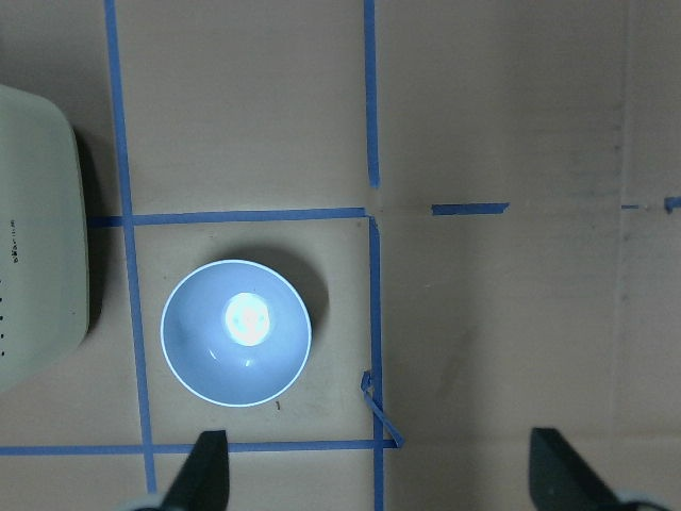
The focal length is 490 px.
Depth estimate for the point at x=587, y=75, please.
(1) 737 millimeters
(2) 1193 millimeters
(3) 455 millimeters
3

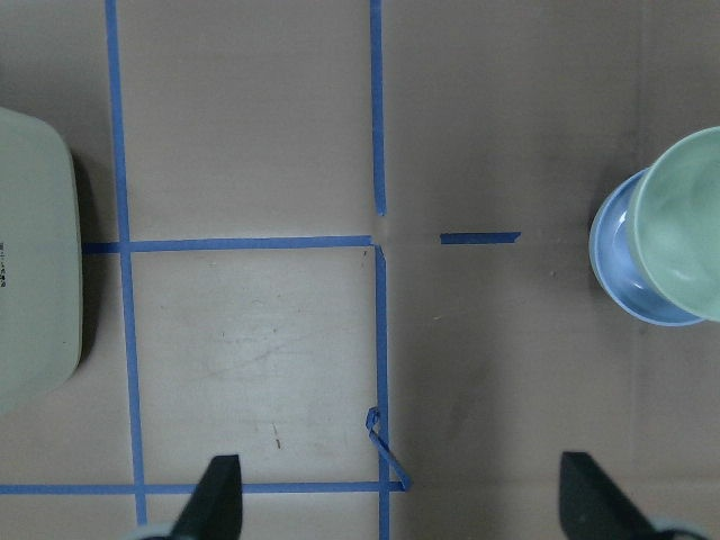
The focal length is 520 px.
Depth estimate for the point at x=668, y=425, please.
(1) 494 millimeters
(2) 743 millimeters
1

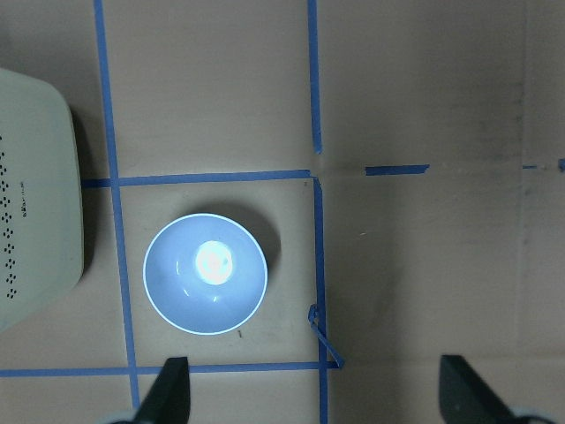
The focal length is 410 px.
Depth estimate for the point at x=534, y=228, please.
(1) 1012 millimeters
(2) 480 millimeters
2

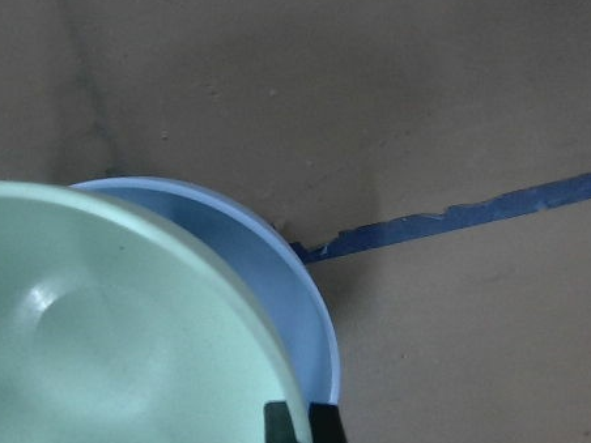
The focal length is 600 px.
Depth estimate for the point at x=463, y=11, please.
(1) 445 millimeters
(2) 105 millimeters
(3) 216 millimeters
3

